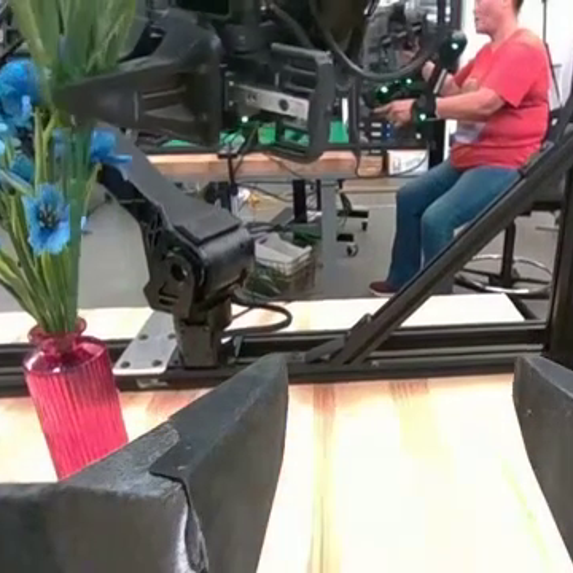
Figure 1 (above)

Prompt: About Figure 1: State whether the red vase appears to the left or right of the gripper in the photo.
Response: Left

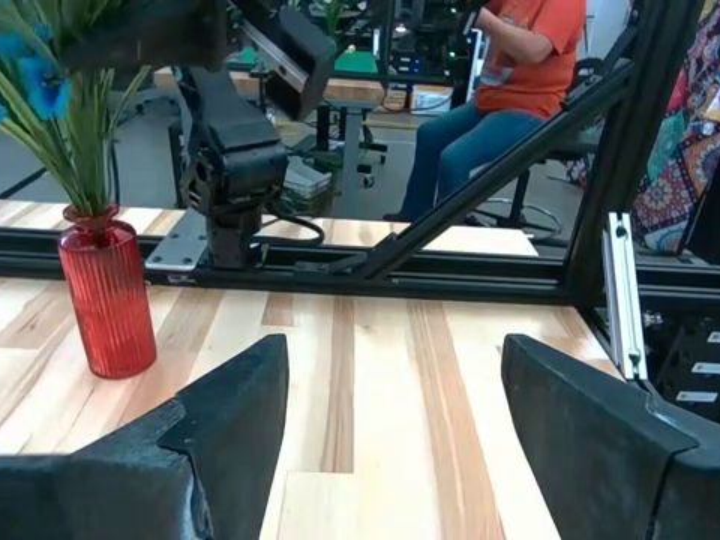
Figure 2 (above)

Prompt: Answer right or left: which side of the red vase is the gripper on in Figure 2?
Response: Right

